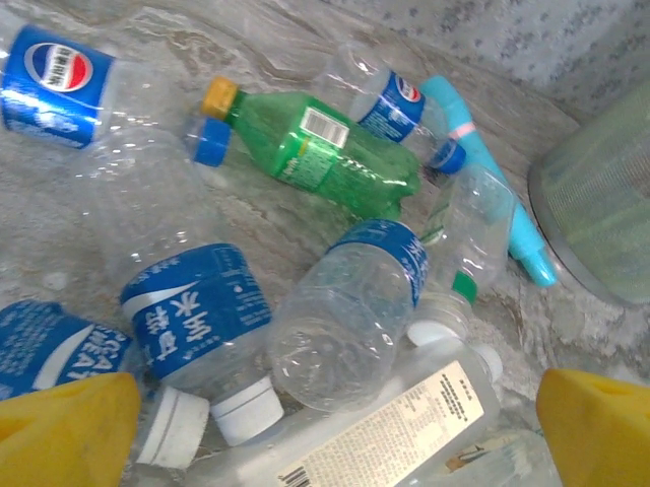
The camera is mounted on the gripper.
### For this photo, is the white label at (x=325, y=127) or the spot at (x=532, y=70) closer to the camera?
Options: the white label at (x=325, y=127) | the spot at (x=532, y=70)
the white label at (x=325, y=127)

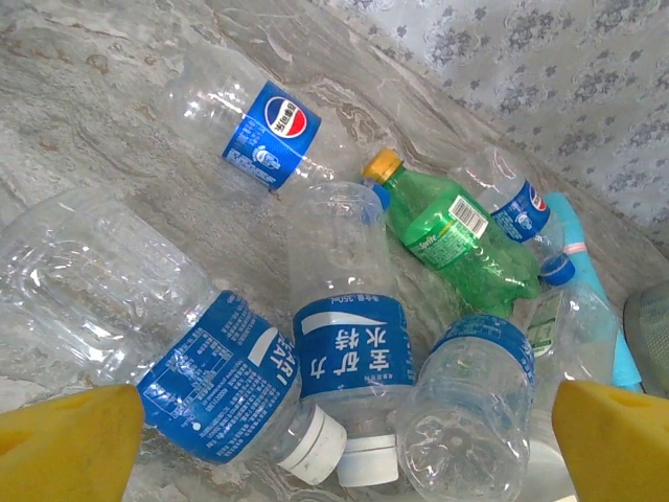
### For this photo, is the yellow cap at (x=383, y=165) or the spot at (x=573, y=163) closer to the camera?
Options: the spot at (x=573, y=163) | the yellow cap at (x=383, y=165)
the yellow cap at (x=383, y=165)

